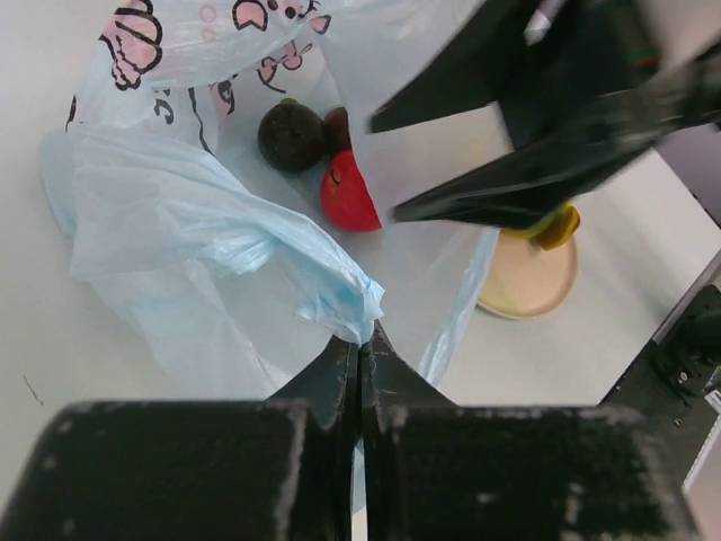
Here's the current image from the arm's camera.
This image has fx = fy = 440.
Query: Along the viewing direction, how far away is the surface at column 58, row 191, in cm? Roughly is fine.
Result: ~33 cm.
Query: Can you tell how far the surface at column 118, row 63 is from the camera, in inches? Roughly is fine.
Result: ~9 in.
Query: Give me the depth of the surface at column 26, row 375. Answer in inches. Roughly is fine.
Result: ~12 in.
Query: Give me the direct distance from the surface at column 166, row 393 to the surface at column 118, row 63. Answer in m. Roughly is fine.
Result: ~0.22 m.
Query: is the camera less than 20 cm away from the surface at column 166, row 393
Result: Nope.
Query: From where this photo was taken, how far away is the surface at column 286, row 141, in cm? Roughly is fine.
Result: ~40 cm.
